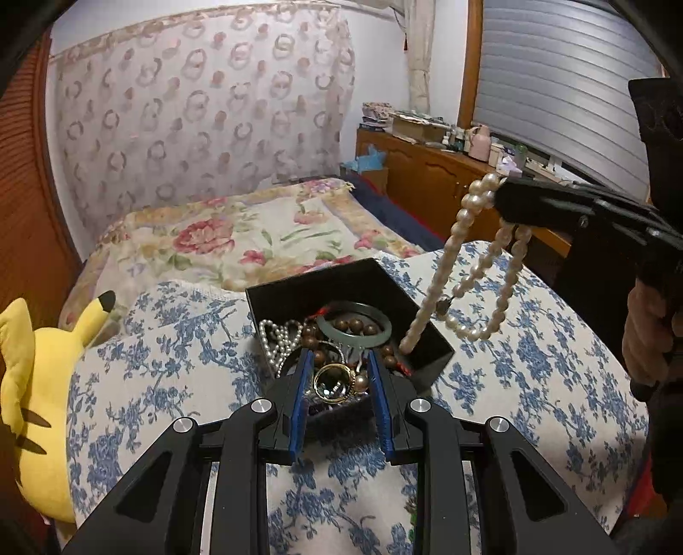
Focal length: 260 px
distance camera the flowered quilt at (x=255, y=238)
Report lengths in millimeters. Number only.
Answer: 912
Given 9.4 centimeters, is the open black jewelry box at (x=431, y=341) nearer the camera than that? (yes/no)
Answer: no
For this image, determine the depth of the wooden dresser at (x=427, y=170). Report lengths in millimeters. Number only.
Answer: 1501
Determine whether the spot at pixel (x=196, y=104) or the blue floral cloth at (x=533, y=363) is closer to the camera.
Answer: blue floral cloth at (x=533, y=363)
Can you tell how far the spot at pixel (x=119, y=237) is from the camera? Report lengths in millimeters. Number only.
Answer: 812
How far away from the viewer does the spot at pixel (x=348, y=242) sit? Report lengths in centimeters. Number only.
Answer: 91.2
